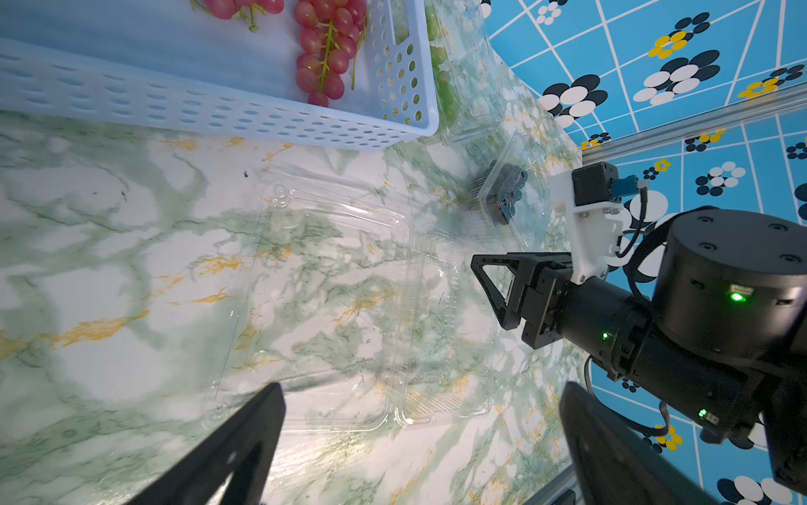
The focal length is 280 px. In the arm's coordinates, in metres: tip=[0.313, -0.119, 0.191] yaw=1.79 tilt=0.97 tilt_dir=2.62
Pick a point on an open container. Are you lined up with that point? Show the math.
Open container: pixel (332, 306)
Where the gripper would land if lowered straight down: (258, 339)
Offset right in the picture ~ 0.060 m
Offset up in the picture ~ 0.021 m
Picture right, in the arm's axes = (cos(yaw), sin(yaw)) = (cos(1.79), sin(1.79)) = (-0.217, 0.976)
Picture up, in the arm's axes = (-sin(yaw), cos(yaw)) = (-0.976, -0.217)
Move = offset right * picture right + offset up * picture up = 0.060 * (-0.217, 0.976) + 0.021 * (-0.976, -0.217) = (-0.034, 0.054) m
Goal = tip + move = (0.313, -0.119) + (-0.034, 0.054) = (0.279, -0.065) m
Distance to move = sqrt((-0.034)**2 + 0.054**2) = 0.064 m
Lined up (within 0.02 m)? 0.064 >= 0.02, so no
